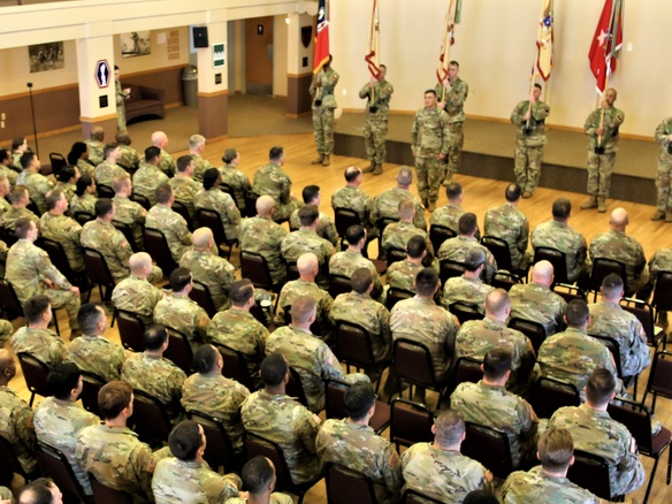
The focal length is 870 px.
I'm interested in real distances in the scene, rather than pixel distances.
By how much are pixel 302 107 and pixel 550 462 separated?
50.1 ft

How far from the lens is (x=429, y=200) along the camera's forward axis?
13.5 m

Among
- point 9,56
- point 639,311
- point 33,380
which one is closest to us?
point 33,380

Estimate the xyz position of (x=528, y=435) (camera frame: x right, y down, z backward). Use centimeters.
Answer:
(120, 115, -557)

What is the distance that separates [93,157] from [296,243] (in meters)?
4.57

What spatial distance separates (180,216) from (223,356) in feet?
9.66

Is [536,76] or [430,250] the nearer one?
[430,250]

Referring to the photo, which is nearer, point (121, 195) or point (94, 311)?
point (94, 311)

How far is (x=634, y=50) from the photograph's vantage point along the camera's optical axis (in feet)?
50.6

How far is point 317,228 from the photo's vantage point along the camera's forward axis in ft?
29.0

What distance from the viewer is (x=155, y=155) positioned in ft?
34.4

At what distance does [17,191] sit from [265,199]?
260 cm

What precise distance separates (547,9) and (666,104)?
288 cm

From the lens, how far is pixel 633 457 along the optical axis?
525 centimetres

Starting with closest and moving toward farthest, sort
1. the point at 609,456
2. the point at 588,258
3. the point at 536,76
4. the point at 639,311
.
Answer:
the point at 609,456
the point at 639,311
the point at 588,258
the point at 536,76

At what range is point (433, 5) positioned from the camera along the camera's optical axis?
1724cm

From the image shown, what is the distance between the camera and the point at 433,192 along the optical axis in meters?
13.5

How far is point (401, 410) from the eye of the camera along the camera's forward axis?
5.67 metres

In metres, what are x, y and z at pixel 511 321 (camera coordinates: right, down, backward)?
(1.35, 0.54, -6.91)

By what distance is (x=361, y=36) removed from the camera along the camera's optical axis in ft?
58.1

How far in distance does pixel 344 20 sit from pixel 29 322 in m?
12.9

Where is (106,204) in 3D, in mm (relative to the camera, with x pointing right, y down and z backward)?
(-2222, -466, -8309)

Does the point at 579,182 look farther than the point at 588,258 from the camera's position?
Yes
